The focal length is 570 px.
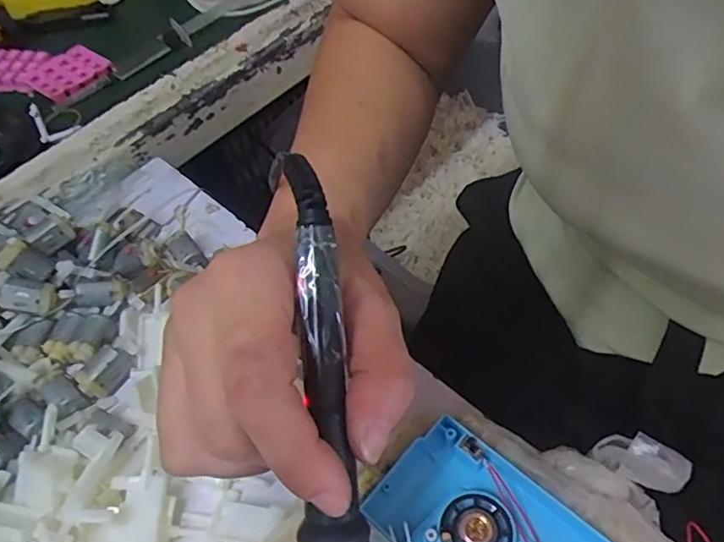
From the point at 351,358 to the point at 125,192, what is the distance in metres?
0.28

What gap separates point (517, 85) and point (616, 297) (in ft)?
0.50

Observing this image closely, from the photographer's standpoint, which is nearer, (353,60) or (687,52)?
(687,52)

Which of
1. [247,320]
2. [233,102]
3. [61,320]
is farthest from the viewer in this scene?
[233,102]

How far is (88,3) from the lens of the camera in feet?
1.89

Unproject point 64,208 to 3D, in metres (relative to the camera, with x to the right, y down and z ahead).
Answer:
(-0.204, -0.043, 0.393)

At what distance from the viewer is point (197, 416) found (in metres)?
0.18

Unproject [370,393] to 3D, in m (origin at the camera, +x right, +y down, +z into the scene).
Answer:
(0.003, 0.039, 0.182)

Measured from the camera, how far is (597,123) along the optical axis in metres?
0.23

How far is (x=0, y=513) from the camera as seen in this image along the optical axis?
259mm

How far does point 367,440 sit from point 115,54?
51.1 centimetres

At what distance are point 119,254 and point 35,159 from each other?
12.6 centimetres

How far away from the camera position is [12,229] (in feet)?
1.18

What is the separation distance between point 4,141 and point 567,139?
0.39 metres

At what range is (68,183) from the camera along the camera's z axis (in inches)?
15.78

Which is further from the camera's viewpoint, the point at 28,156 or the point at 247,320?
the point at 28,156

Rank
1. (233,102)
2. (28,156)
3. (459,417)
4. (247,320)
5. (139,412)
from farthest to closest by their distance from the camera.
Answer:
1. (233,102)
2. (28,156)
3. (139,412)
4. (459,417)
5. (247,320)

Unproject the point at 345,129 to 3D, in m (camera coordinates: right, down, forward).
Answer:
(-0.009, -0.075, 0.302)

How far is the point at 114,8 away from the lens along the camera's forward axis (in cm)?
54.9

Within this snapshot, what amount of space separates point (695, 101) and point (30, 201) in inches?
15.20

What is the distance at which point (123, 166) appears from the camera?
0.41 m

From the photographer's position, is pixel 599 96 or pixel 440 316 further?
pixel 440 316

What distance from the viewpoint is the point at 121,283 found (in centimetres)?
33.9
